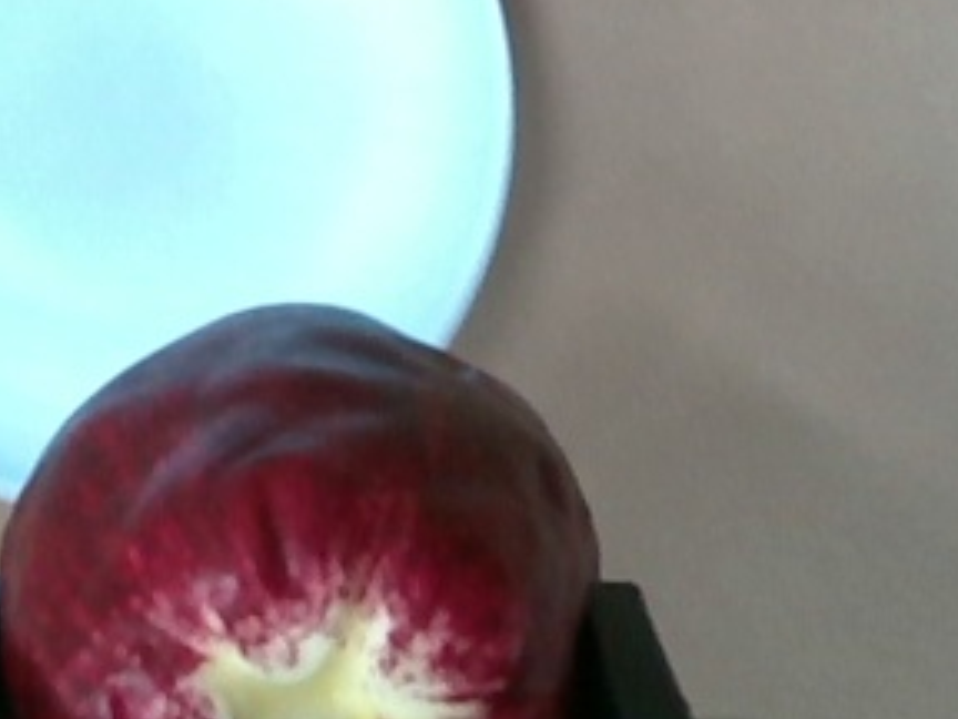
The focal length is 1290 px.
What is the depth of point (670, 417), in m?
0.304
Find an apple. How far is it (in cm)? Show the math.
Pixel: (294, 564)
Opposite edges: (1, 642), (573, 642)
Apparent size = 573 - 1 = 572 px
Physical size ≈ 5.7 cm
Distance = focal length * physical size / apparent size = 1290 * 5.7 / 572 = 12.9 cm
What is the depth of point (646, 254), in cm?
29.7
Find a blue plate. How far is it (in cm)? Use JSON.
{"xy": [94, 28], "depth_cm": 30.3}
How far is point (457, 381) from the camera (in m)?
0.144
